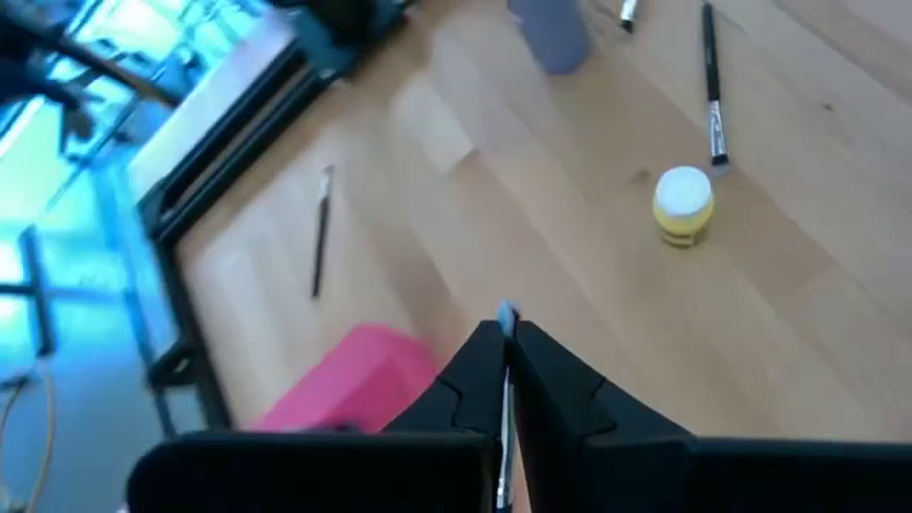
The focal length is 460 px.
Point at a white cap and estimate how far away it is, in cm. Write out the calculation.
Location: (686, 185)
Opposite edges: (683, 167), (683, 217)
Apparent size = 217 - 167 = 50 px
True size ≈ 2.7 cm
Depth = focal length · true size / apparent size = 460 · 2.7 / 50 = 24.8 cm
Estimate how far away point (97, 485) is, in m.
1.887
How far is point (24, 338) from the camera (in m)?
2.322
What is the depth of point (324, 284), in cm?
47.0
